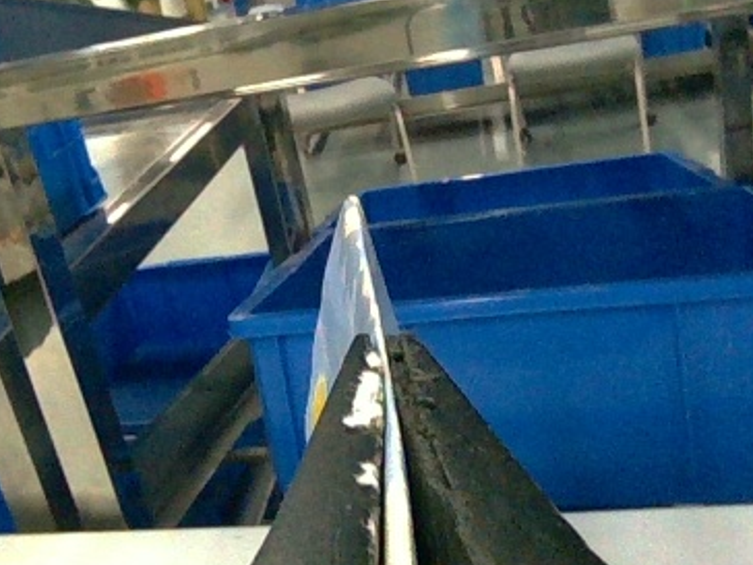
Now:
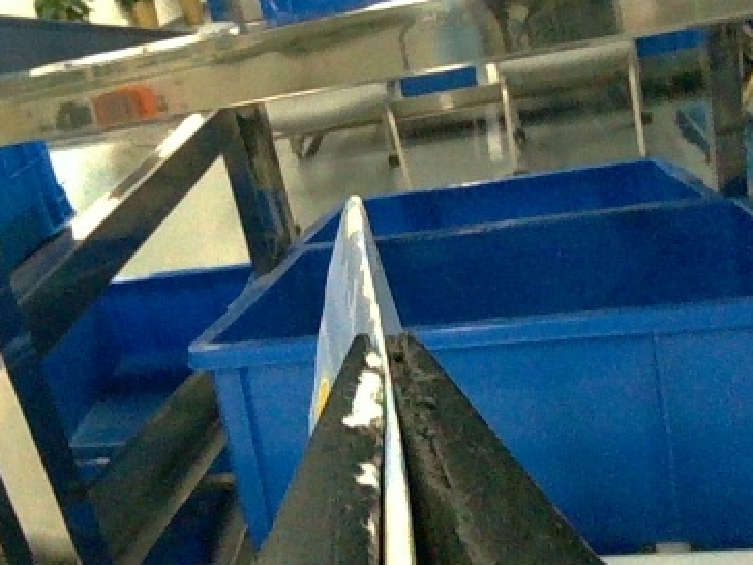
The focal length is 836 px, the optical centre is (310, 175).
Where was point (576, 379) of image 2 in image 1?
[599, 346]
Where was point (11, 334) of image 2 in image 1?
[63, 299]
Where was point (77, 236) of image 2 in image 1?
[110, 218]
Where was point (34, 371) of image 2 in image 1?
[84, 335]
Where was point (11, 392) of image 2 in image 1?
[64, 353]
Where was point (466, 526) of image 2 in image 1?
on the gripper
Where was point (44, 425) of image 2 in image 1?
[92, 386]
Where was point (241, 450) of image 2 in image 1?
[277, 412]
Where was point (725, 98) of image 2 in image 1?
[732, 97]
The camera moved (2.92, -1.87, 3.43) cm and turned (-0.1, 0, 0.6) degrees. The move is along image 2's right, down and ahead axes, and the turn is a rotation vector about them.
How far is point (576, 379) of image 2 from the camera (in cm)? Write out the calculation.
In image 1: (599, 346)
Lens distortion: small
With the camera's turn undone = (599, 346) rotated by (0.1, 0, -0.6) degrees = (601, 341)
Shift in y = 341 − 379 = -38 px
Pixels from centre = 341 − 175 = 166 px
Depth = (focal length × move down − pixels from centre × move ahead) ÷ shift = (836 × (-1.87) − 166 × 3.43) ÷ (-38) = (-1563.32 − 569.38) ÷ (-38) = -2132.7 ÷ (-38) = 56.1 cm
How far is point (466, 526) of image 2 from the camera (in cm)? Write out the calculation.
In image 1: it moves with the camera, so can't triangulate
Estimated depth ≈ 7.0 cm
